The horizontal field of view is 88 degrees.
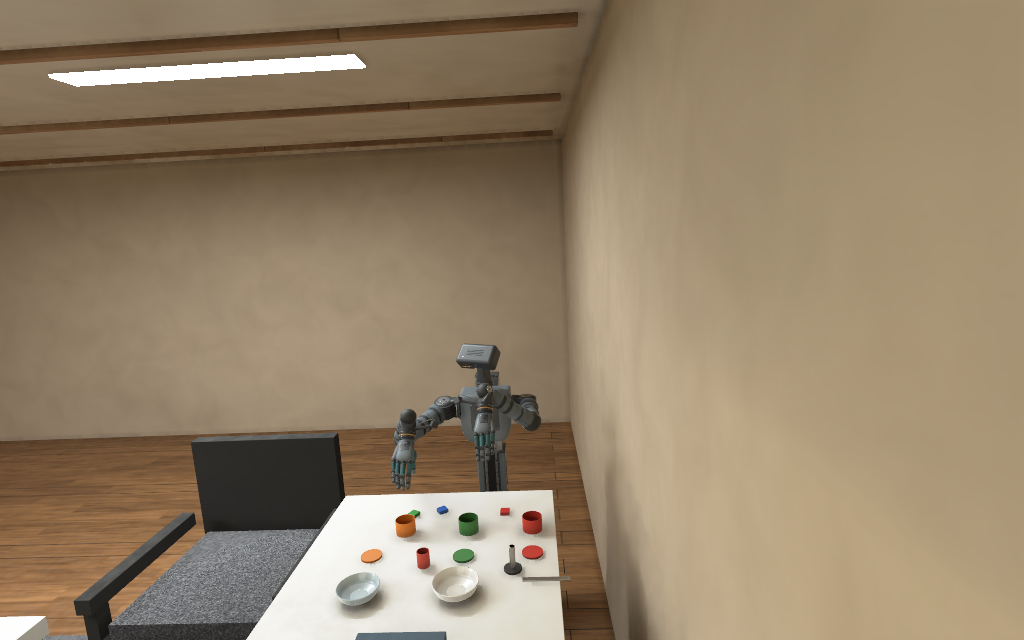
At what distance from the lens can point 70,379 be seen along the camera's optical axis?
5.41m

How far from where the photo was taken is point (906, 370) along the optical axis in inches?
17.72

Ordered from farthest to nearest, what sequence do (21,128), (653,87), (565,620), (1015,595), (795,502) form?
(21,128)
(565,620)
(653,87)
(795,502)
(1015,595)

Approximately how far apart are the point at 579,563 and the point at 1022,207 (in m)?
3.09

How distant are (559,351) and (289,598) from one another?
3.84 m

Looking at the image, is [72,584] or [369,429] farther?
[369,429]

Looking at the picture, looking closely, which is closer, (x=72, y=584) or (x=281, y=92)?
(x=281, y=92)

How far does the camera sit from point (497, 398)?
200.8 cm

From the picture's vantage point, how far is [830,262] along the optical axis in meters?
0.56

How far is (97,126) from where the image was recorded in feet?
10.90

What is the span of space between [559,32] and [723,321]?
1799 mm

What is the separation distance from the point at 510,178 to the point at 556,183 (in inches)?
16.83

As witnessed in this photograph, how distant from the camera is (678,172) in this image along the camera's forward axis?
1109 millimetres

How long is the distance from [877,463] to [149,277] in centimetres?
612.7

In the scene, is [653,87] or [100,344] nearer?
[653,87]

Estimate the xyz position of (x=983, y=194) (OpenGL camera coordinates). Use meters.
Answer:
(0.324, 0.086, -0.366)

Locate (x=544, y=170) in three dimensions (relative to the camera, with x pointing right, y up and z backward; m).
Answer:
(0.299, 1.376, -4.907)

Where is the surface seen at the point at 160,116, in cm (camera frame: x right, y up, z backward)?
(-217.0, 125.7, -329.3)

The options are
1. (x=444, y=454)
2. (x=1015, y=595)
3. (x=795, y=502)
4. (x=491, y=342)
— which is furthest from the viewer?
(x=491, y=342)

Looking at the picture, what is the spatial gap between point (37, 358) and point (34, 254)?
3.451 ft

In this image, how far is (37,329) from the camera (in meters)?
5.34

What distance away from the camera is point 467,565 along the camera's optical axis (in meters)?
1.66

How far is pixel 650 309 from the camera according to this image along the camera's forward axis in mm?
1433
